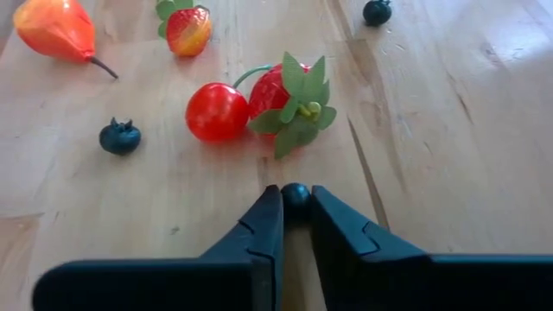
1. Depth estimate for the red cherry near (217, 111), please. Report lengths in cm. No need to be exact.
11 centimetres.
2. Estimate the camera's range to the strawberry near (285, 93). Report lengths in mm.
102 millimetres.
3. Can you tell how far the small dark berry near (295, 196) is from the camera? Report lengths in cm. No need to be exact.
10 centimetres.
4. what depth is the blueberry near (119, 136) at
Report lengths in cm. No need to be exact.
12 centimetres.
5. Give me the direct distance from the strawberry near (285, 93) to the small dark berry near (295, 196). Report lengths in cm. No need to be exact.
4 centimetres.
